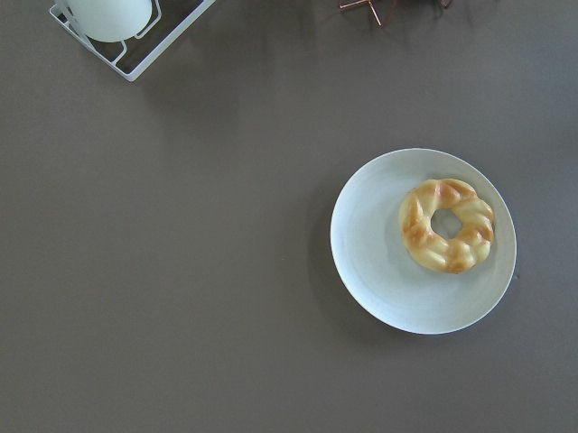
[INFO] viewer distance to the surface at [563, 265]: 47.3 centimetres
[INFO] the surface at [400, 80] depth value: 51.0 centimetres
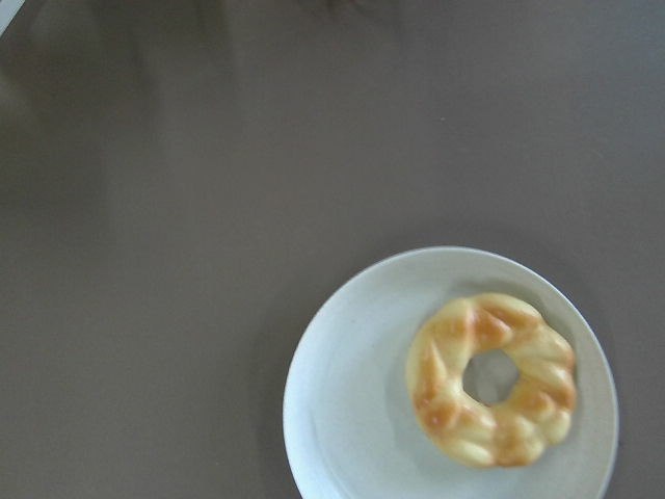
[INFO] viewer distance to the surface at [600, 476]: 31.4 centimetres
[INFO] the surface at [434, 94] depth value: 34.7 centimetres
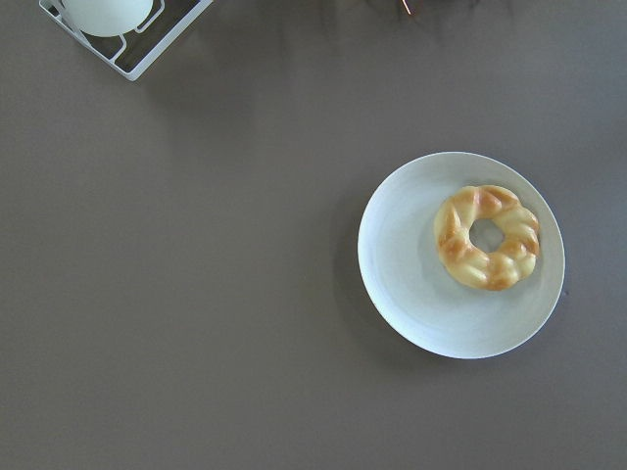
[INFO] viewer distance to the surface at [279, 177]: 46.3 centimetres
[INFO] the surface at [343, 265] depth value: 45.0 centimetres
